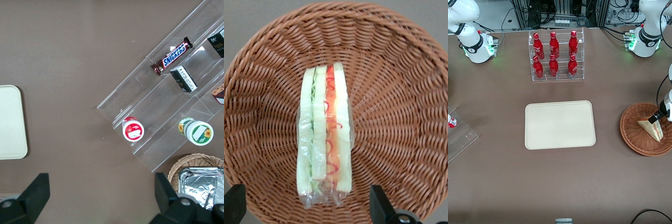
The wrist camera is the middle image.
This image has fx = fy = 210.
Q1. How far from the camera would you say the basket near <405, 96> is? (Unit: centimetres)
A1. 27.7 centimetres

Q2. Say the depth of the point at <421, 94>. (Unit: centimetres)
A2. 26.8 centimetres

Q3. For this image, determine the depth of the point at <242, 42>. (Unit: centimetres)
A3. 28.0 centimetres

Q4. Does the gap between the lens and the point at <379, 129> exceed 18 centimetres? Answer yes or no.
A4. yes

